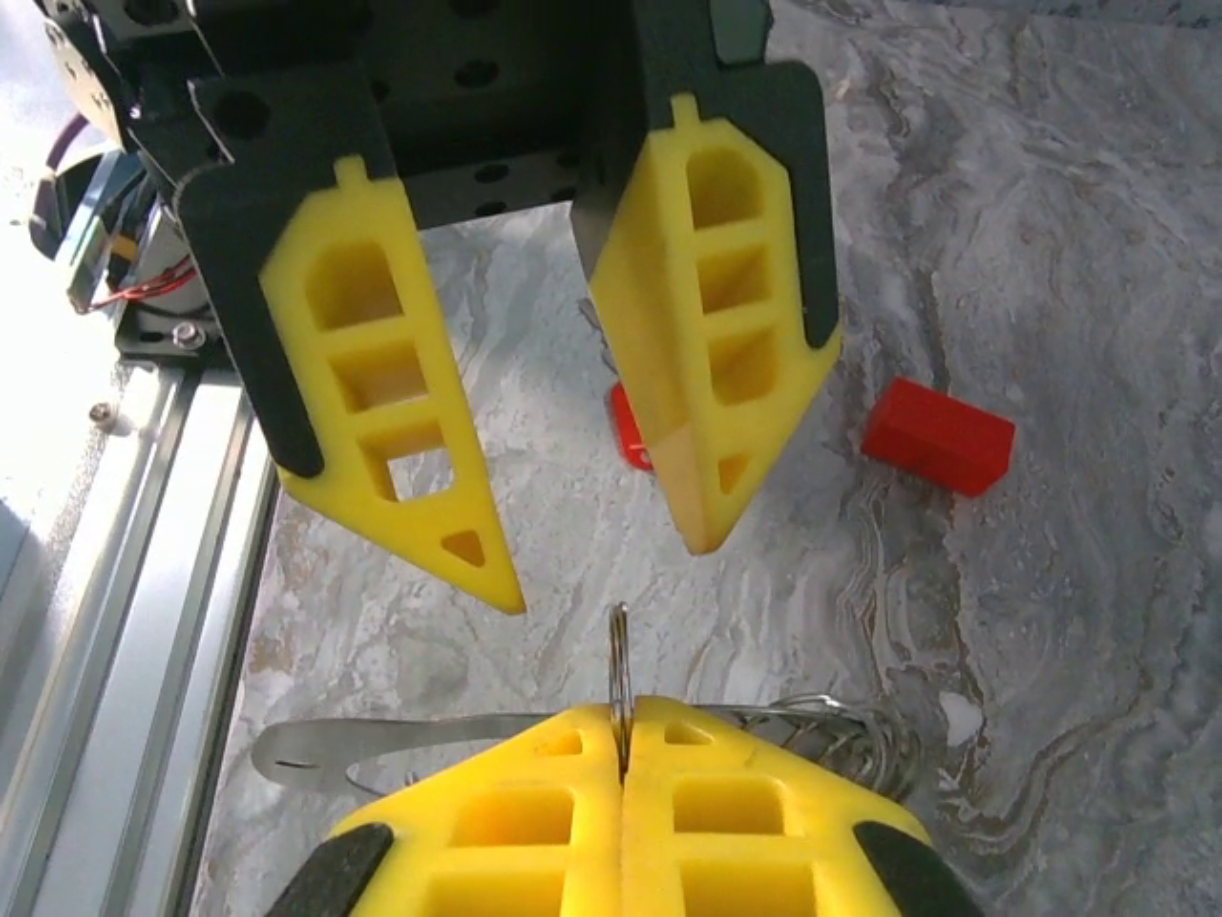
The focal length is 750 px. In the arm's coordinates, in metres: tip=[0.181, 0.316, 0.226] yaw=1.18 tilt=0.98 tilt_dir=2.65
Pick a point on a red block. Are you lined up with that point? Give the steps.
Red block: pixel (936, 432)
Spot straight below the gripper: (544, 844)
Gap right in the image ≈ 0.173 m
Gap up in the image ≈ 0.164 m
Image right, in the arm's axes = (cos(yaw), sin(yaw)) = (cos(1.18), sin(1.18)) = (0.381, 0.925)
Image up, in the arm's axes = (-sin(yaw), cos(yaw)) = (-0.925, 0.381)
Move = gap right · image right + gap up · image up = 0.173 · (0.381, 0.925) + 0.164 · (-0.925, 0.381) = (-0.086, 0.223) m
Target = tip + move = (0.181, 0.316) + (-0.086, 0.223) = (0.095, 0.539) m
Length of the move = √((-0.086)² + 0.223²) = 0.239 m
Lined up (within 0.02 m)? 0.239 ≥ 0.02, so no
